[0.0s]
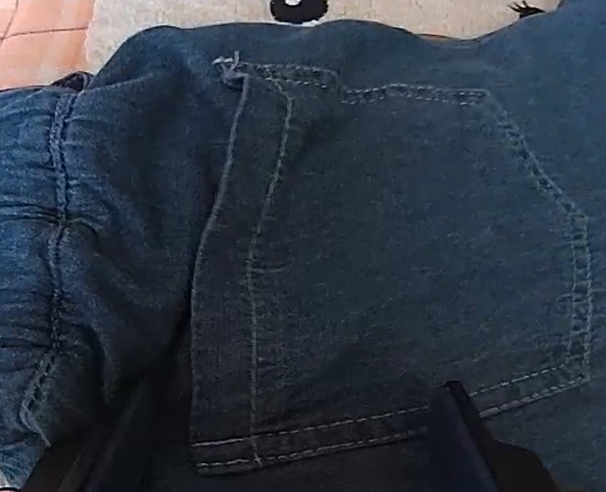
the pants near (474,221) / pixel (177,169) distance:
8 centimeters
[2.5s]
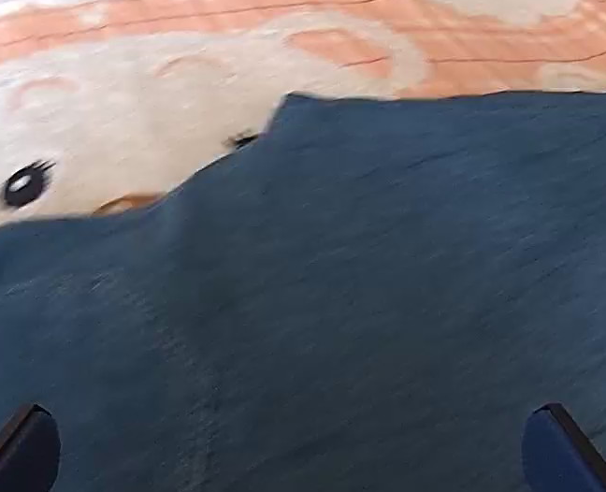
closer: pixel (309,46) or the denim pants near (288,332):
the denim pants near (288,332)
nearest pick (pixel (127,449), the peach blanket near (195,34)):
pixel (127,449)
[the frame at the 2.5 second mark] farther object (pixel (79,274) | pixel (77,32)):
pixel (77,32)
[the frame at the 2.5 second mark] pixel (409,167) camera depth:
26 centimeters
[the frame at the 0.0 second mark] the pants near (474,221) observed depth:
15 centimeters
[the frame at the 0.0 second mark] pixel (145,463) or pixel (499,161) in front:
pixel (145,463)
